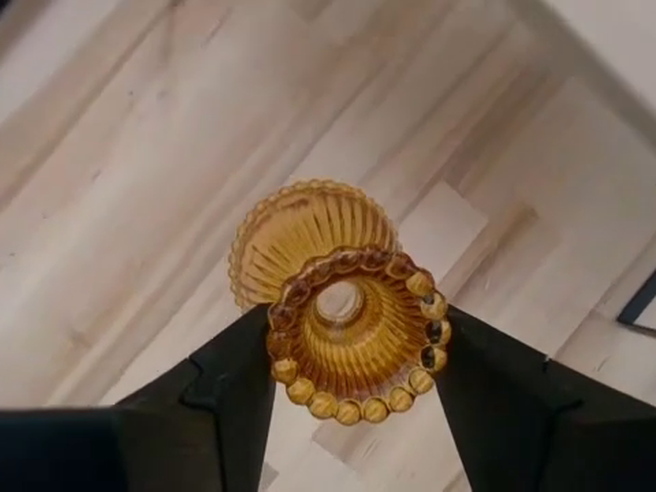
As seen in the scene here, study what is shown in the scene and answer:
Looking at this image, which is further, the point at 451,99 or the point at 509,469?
the point at 451,99

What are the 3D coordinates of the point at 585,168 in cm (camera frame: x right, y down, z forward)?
(16.5, -5.0, 28.8)

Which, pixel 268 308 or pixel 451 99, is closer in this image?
pixel 268 308

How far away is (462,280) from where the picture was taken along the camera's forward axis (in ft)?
0.93

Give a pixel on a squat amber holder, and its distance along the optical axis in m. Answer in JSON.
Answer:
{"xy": [346, 327], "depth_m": 0.110}

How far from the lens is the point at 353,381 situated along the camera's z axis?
0.10 meters

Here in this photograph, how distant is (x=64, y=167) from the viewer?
0.25 meters

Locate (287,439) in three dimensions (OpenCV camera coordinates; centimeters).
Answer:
(-2.5, 12.1, 27.3)

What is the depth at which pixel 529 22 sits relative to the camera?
0.442 feet

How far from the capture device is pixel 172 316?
0.853 feet

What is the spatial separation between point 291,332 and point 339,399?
0.057ft

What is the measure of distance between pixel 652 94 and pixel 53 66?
28.0 cm

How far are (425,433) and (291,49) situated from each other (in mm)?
253

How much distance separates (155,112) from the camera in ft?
0.83

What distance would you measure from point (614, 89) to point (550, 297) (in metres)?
0.18

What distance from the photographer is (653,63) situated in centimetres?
13.1

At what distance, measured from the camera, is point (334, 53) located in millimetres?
266

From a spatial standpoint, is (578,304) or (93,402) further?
(578,304)
